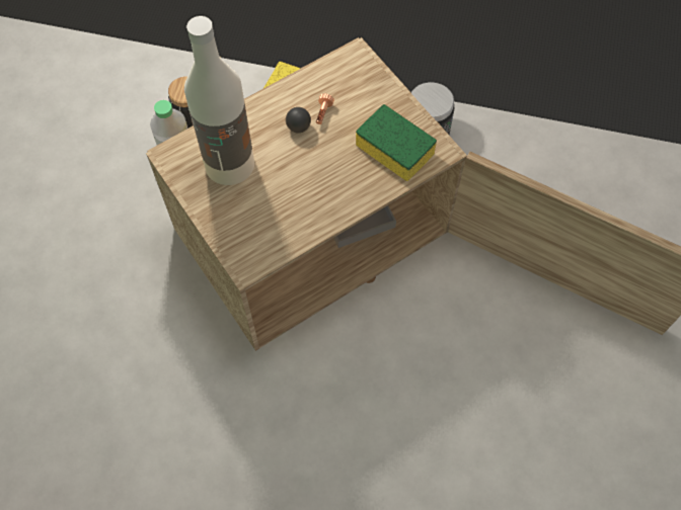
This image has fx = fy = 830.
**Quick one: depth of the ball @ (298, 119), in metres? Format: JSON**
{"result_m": 1.25}

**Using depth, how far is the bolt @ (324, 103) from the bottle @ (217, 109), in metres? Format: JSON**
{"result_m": 0.26}

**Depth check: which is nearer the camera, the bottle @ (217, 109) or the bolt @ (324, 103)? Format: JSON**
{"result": "bottle"}

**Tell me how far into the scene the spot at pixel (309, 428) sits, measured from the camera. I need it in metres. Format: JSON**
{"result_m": 1.32}

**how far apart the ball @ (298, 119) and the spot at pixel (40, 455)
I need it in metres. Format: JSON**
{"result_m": 0.67}

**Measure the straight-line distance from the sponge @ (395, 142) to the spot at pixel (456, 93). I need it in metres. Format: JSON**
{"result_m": 1.43}

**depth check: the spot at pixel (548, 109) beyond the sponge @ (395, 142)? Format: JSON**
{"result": true}

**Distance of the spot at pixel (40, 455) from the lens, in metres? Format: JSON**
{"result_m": 1.30}

